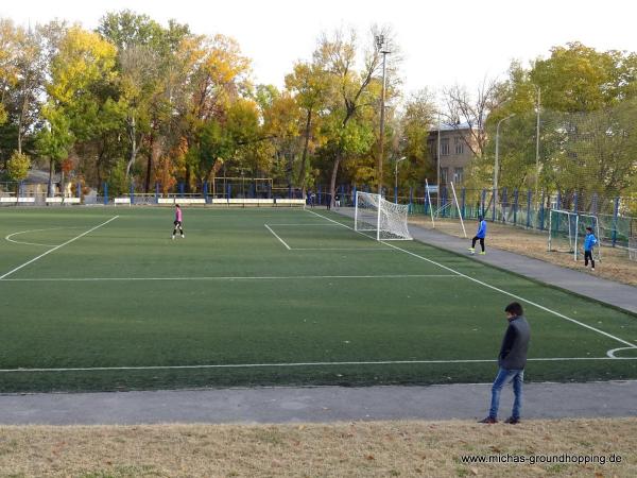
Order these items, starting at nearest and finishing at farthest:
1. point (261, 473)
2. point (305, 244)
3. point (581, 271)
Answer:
point (261, 473), point (581, 271), point (305, 244)

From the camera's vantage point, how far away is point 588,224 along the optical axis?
119 ft

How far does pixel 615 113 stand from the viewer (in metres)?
55.7

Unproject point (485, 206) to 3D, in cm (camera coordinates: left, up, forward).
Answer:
(-1374, 266, 6325)

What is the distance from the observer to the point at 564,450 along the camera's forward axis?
7949 mm

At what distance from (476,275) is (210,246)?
44.6ft

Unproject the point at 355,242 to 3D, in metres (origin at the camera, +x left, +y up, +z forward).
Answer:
(-1.76, -0.18, 37.00)

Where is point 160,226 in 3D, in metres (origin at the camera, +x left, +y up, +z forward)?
(9.74, 0.75, 47.53)

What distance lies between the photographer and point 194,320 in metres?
16.5

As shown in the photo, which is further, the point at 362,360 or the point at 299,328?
the point at 299,328

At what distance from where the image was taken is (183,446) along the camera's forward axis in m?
7.94

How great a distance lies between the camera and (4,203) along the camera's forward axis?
3054 inches

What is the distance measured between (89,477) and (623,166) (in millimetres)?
54914

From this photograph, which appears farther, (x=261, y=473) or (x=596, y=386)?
(x=596, y=386)

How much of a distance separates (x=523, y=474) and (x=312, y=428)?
2.45 metres

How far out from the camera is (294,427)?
8.76 m

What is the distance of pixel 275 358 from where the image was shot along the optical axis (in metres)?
13.0

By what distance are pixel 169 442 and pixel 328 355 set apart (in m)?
5.44

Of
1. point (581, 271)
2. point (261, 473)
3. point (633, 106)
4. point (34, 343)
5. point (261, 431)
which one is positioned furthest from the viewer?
point (633, 106)

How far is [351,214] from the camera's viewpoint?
65.8m

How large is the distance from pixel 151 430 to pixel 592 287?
16451 millimetres

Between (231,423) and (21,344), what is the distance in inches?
252
